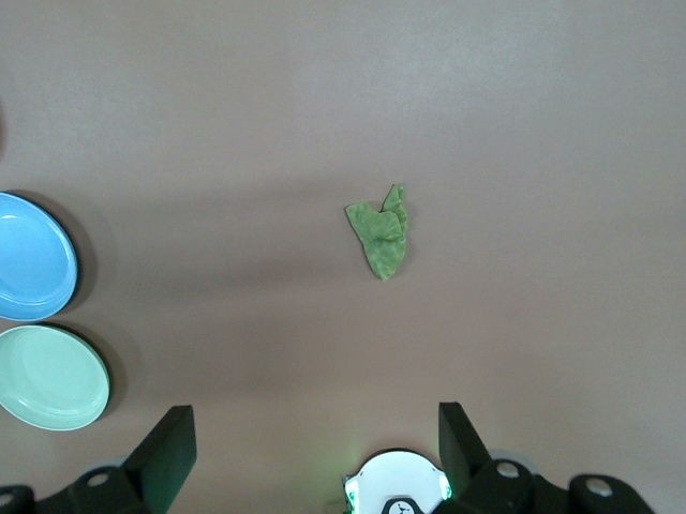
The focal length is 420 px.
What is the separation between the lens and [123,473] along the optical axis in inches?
4.31

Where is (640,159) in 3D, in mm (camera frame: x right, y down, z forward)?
(389, -131, 541)

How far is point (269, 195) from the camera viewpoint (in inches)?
22.71

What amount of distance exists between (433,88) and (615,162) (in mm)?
262

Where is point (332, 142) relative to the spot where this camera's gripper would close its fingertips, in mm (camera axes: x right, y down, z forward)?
(-6, -214, 387)

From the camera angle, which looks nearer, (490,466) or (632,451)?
(490,466)

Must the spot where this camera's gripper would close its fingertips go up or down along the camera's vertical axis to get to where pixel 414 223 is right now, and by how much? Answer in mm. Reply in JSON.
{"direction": "up", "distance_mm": 109}

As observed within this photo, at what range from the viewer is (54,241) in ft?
1.971

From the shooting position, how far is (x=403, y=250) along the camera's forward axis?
1.923 ft

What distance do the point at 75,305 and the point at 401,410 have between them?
545 millimetres

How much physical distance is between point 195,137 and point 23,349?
17.95 inches

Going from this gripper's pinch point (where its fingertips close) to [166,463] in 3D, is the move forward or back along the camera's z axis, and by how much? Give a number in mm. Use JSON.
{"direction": "back", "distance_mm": 38}

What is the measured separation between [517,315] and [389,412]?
25.9cm

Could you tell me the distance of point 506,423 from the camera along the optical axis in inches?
26.84

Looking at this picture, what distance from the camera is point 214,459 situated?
0.730 meters

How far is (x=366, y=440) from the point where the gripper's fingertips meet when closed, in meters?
0.597

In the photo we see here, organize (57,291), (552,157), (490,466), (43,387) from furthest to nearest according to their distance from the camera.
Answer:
(43,387) → (57,291) → (552,157) → (490,466)

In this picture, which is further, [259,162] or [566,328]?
[566,328]

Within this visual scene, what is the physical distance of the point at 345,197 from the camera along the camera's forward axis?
0.573m

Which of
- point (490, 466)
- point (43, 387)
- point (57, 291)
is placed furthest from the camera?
point (43, 387)

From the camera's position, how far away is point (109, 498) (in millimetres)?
96

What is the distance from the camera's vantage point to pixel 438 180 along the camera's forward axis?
56.1 centimetres

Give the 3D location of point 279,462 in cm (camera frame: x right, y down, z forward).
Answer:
(-11.7, 35.8, 72.6)

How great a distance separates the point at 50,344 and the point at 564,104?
2.725ft

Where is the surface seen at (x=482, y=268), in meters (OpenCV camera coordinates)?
(0.198, 0.014, 0.598)

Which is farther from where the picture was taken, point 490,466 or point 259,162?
point 259,162

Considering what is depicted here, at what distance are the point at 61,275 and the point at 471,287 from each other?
24.02 inches
